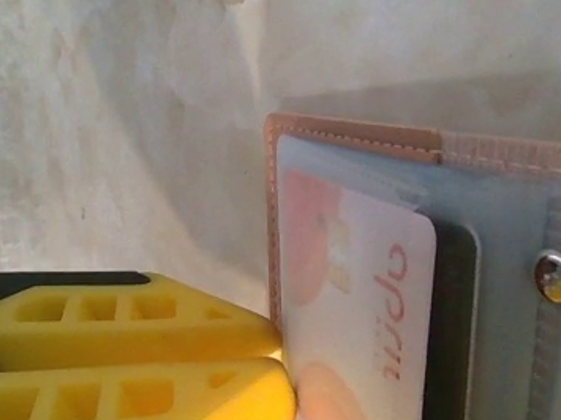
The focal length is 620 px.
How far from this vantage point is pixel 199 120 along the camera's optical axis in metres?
0.175

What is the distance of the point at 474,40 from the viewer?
0.322 ft

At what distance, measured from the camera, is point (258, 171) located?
0.503 ft

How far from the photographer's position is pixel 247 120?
0.508ft

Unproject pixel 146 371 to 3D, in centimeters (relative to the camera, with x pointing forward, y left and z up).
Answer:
(12.0, 2.6, -3.1)

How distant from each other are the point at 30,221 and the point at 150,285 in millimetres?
212

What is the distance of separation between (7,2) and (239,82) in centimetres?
21.8

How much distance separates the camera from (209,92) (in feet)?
0.554

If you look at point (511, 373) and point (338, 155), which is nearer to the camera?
point (511, 373)

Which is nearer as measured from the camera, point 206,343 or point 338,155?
point 338,155

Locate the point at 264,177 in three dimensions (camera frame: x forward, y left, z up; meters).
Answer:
(0.152, 0.004, 0.008)

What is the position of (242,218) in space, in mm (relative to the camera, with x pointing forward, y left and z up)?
(162, 9, -2)

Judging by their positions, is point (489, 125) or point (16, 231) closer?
point (489, 125)

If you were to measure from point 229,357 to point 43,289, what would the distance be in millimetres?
46

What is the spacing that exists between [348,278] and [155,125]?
0.116m

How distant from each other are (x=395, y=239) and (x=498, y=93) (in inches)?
1.17

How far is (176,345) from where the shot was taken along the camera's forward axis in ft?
0.444

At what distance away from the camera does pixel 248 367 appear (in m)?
0.123

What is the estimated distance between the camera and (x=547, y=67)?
3.46 inches

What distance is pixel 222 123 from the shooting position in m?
0.165

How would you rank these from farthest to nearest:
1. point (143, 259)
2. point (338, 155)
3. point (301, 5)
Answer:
point (143, 259), point (301, 5), point (338, 155)

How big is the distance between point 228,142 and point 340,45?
1.94 inches

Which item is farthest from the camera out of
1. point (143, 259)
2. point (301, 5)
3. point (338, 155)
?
point (143, 259)
